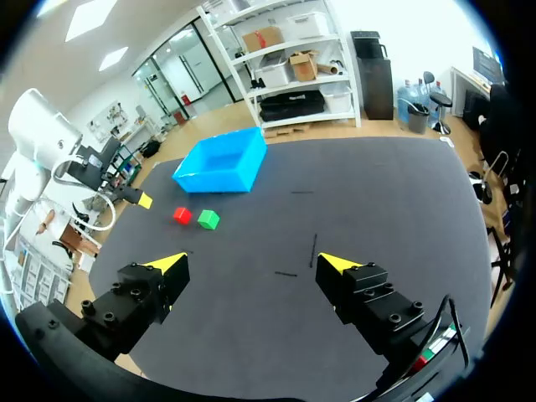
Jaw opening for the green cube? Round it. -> 5 centimetres.
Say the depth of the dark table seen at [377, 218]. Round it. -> 25 centimetres.
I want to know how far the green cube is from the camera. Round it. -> 36 centimetres.
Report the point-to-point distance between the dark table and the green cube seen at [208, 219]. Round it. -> 32 centimetres.
